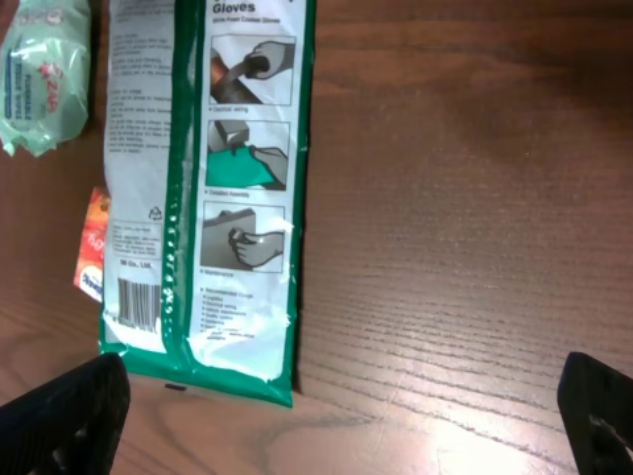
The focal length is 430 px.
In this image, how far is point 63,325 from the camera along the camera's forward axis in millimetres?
371

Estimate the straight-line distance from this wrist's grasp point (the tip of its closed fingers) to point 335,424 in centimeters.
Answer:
17.0

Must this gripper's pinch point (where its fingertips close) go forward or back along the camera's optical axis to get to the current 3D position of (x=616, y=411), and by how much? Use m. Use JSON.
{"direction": "back", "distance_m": 0.022}

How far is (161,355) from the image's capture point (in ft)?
0.908

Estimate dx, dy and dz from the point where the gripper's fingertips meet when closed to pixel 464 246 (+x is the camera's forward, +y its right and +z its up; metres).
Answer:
(0.110, 0.068, 0.030)

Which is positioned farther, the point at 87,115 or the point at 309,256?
the point at 87,115

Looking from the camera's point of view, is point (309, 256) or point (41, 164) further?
point (41, 164)

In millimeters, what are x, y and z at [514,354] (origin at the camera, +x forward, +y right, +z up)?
(197, 94, -55)

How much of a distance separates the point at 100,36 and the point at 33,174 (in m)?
0.137

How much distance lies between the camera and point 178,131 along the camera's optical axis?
0.844 ft

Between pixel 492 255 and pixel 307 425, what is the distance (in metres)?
0.149

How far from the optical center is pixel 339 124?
0.762ft

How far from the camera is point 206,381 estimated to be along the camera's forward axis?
0.270m

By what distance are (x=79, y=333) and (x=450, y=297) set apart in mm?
305

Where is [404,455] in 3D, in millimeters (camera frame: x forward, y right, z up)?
(228, 48, -118)

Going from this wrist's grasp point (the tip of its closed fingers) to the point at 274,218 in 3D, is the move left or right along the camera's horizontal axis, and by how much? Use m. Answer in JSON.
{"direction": "left", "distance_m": 0.028}

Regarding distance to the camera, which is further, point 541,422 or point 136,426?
point 136,426

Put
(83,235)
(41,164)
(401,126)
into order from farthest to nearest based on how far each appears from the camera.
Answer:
(41,164) > (83,235) > (401,126)

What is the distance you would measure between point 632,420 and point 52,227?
408 millimetres

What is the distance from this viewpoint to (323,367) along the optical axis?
0.249 meters

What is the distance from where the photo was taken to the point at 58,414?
0.075 metres

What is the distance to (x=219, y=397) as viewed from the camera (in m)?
0.290

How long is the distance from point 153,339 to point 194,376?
0.115 ft

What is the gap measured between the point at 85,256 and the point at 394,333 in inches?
8.57

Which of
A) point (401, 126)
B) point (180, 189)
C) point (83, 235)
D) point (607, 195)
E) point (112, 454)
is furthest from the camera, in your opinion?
point (83, 235)

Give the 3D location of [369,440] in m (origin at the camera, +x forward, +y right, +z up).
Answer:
(0.237, 0.030, -0.113)

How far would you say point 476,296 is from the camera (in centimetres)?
20.4
